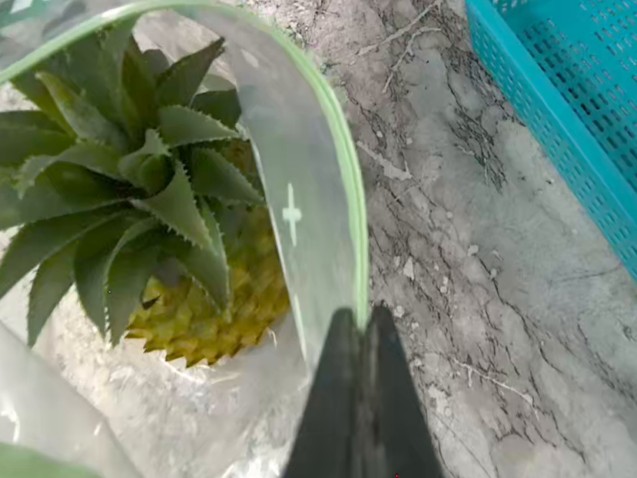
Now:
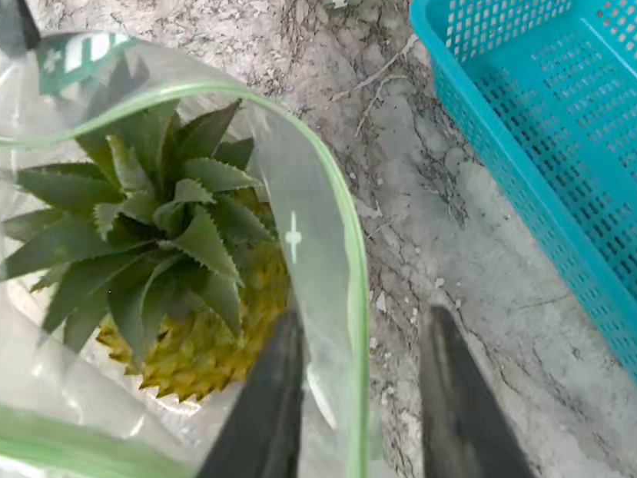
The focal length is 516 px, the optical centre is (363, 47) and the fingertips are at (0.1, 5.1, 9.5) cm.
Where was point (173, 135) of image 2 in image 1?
[147, 79]
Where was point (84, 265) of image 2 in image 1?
[39, 226]
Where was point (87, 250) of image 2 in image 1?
[42, 209]
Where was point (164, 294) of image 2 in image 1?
[145, 259]
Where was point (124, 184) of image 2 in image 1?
[80, 134]
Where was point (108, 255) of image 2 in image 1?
[68, 215]
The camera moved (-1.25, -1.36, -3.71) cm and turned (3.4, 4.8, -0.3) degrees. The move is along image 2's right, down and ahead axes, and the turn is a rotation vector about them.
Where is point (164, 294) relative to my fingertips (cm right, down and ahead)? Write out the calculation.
In image 1: (145, 259)
Lens distortion: small
Without the rotation = (145, 259) rotated by (-3.4, -4.8, 0.3) degrees = (84, 304)
Shift in x = 84 − 164 = -80 px
Pixels from centre = 84 − 363 = -279 px
Depth = (focal length × move right − pixels from centre × move ahead) / shift = (516 × (-1.25) − (-279) × (-3.71)) / (-80) = (-645 − 1035.09) / (-80) = -1680.09 / (-80) = 21.0 cm
Right of the camera ≈ -8.1 cm
Down from the camera ≈ 9.4 cm
Offset = (right, down, depth) − fingertips = (-8.1, 9.4, 21.0) − (0.1, 5.1, 9.5) = (-8.2, 4.3, 11.5) cm
Between the fingers? no
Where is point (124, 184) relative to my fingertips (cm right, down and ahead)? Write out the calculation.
In image 1: (80, 134)
Lens distortion: small
Without the rotation = (80, 134) rotated by (-3.4, -4.8, 0.3) degrees = (16, 170)
Shift in x = 16 − 124 = -108 px
Pixels from centre = 16 − 363 = -347 px
Depth = (focal length × move right − pixels from centre × move ahead) / shift = (516 × (-1.25) − (-347) × (-3.71)) / (-108) = (-645 − 1287.37) / (-108) = -1932.37 / (-108) = 17.9 cm
Right of the camera ≈ -8.4 cm
Down from the camera ≈ 4.4 cm
Offset = (right, down, depth) − fingertips = (-8.4, 4.4, 17.9) − (0.1, 5.1, 9.5) = (-8.5, -0.7, 8.4) cm
Between the fingers? no
